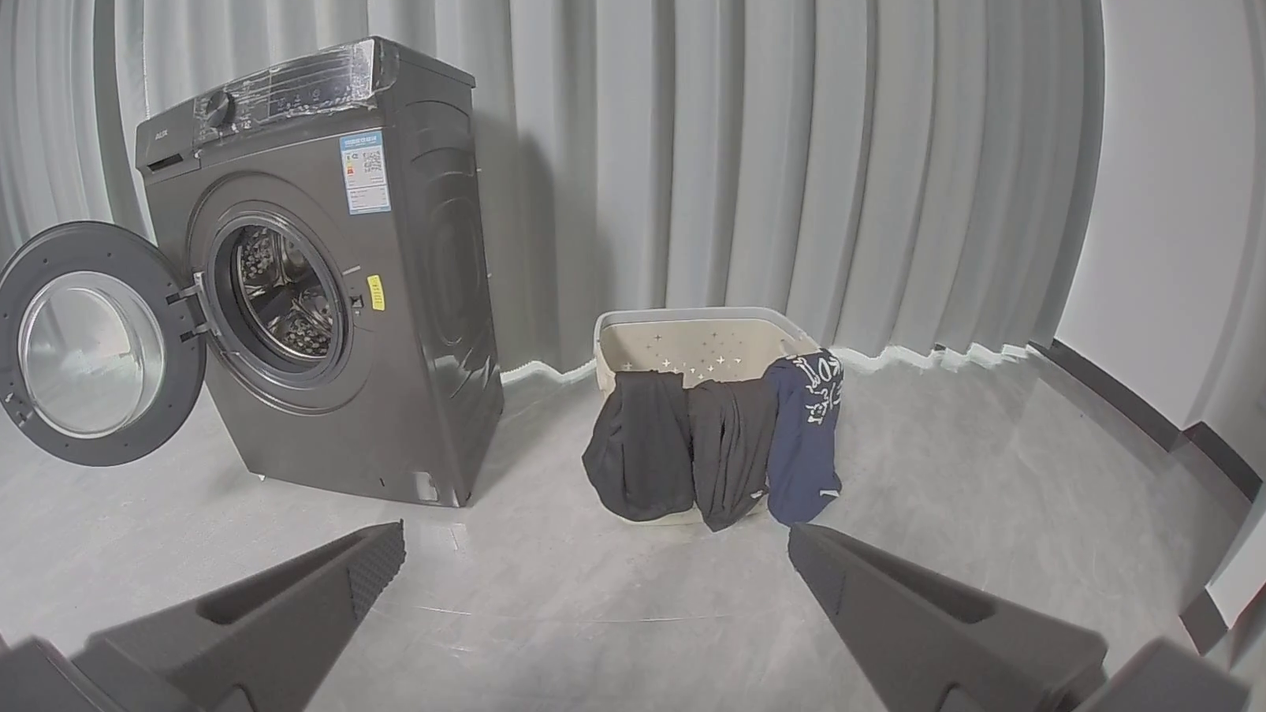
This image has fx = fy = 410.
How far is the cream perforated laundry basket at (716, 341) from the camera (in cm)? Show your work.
Actual size ≈ 40.6 cm
Edge pixels: (594, 357), (801, 330)
Size in the image = sqrt((801 - 594)^2 + (357 - 330)^2) = 209 px
Distance from the camera = focal length * actual size / size in the image = 410 * 40.6 / 209 = 79.6 cm
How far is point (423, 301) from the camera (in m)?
0.616
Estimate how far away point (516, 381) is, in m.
1.244
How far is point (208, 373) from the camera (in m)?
0.680
